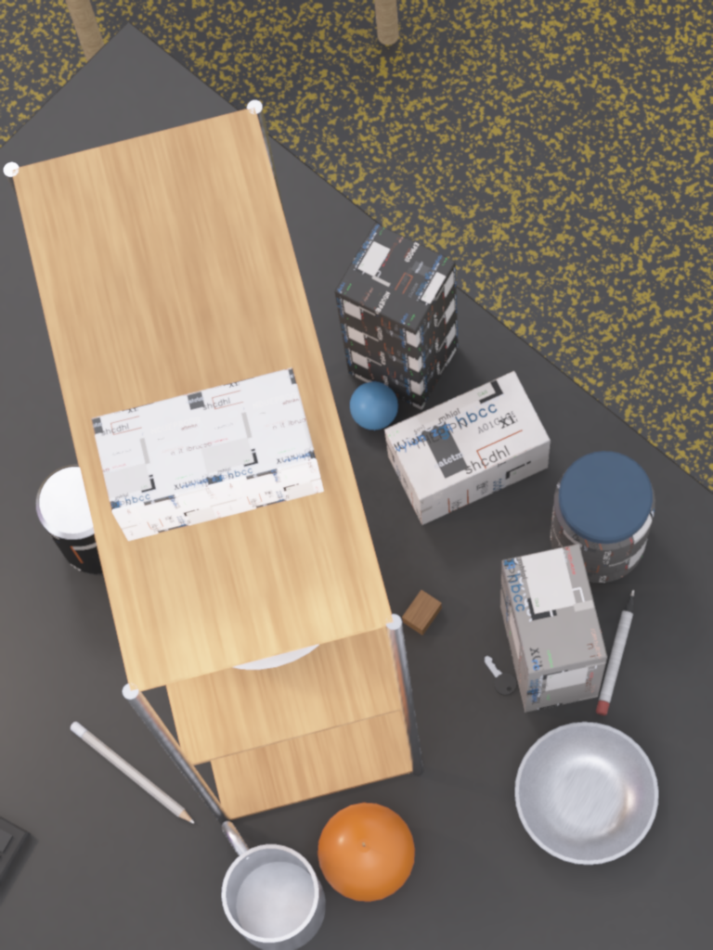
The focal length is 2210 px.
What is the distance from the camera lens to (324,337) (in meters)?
2.02

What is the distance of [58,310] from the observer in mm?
1463

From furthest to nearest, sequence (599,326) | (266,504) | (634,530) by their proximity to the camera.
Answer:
(599,326), (634,530), (266,504)

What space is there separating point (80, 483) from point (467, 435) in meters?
0.33

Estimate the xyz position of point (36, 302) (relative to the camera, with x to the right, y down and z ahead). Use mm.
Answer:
(-296, -160, 2047)

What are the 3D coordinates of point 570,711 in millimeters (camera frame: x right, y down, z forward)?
(184, 204, 1905)

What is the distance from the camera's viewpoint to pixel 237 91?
9.634 ft

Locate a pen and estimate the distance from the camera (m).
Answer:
(615, 658), 1.907 m

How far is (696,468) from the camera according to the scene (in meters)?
2.74

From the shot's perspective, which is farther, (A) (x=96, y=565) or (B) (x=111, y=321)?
(A) (x=96, y=565)

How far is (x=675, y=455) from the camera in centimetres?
275.1

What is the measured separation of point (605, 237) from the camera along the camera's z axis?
2844 mm

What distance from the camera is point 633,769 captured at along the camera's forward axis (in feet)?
6.14

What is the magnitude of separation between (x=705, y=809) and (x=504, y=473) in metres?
0.33

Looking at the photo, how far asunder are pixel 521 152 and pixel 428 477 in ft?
3.58

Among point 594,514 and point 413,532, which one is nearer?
point 594,514

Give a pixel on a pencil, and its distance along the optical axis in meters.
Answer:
(130,771), 1.902 meters

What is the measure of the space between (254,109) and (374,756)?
0.64 m

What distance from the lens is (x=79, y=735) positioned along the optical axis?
191.5cm
